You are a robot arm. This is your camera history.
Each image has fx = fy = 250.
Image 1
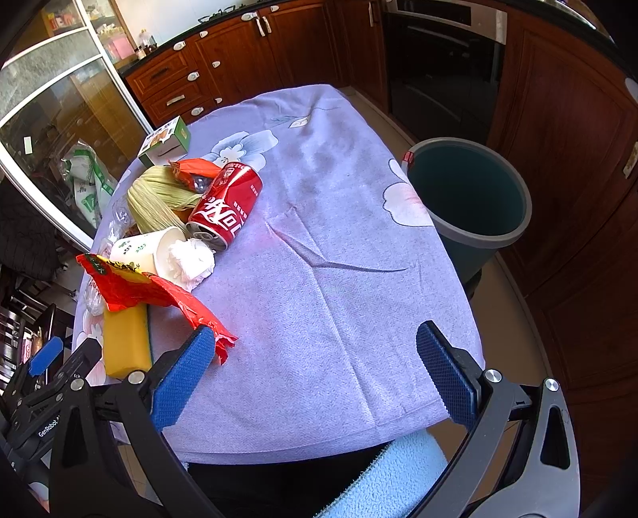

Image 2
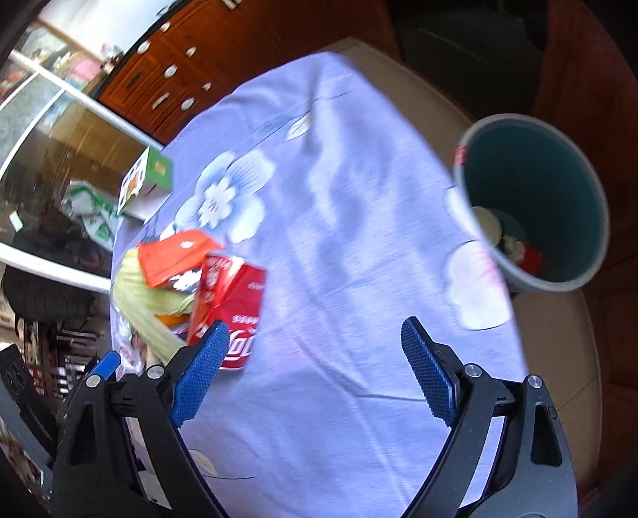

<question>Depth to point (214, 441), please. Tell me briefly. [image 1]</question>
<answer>Roughly 6.4 inches.</answer>
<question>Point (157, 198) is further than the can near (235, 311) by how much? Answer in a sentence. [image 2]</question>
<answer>Depth difference is 6.2 inches.</answer>
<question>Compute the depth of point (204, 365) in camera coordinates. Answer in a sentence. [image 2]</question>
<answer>I'd say 3.3 inches.</answer>
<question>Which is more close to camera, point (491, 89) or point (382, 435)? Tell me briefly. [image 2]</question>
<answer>Looks like point (382, 435).</answer>
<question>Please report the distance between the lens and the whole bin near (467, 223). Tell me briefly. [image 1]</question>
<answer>19.7 inches, roughly.</answer>
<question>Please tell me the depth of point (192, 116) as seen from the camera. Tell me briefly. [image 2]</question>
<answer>Depth: 43.7 inches.</answer>
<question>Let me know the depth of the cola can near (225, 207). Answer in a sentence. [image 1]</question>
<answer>I'd say 9.6 inches.</answer>
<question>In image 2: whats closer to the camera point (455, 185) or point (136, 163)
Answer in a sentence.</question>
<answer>Point (455, 185) is closest.</answer>
